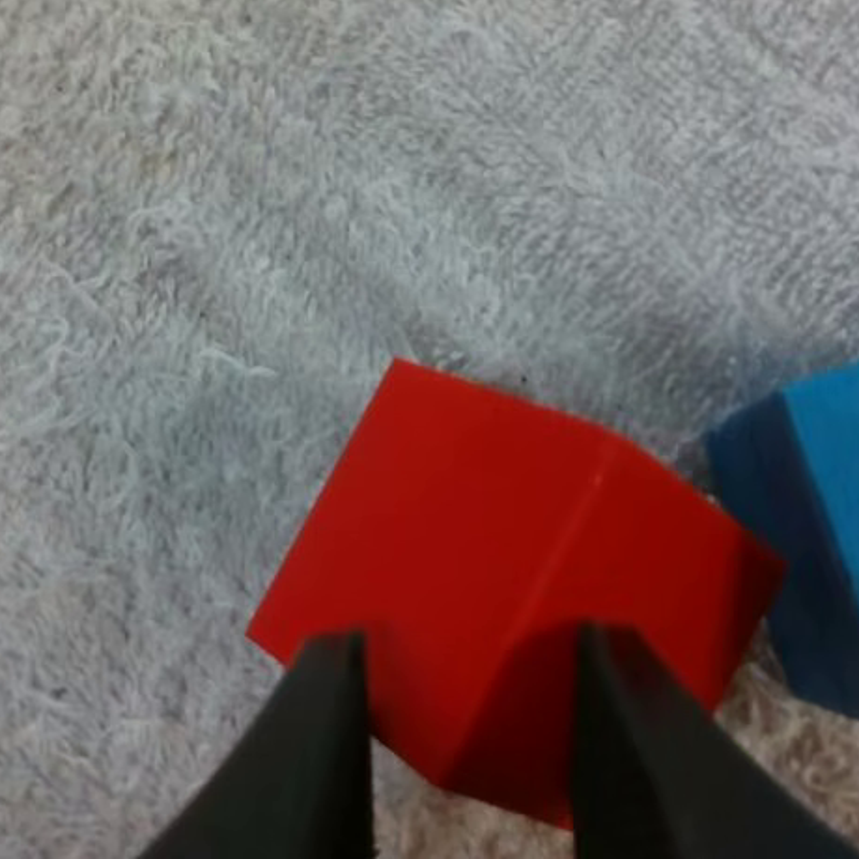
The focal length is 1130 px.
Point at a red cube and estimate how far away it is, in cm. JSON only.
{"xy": [482, 521], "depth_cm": 12.2}
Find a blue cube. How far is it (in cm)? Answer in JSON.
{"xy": [856, 467], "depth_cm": 12.2}
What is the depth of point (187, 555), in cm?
17.0
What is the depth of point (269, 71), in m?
0.18
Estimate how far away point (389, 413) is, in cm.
13.7
